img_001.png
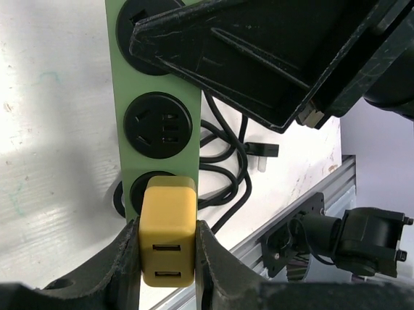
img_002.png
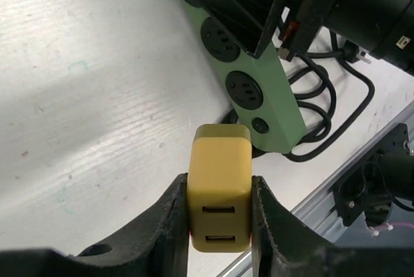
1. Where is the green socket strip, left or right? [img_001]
left
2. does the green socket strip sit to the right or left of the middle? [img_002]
right
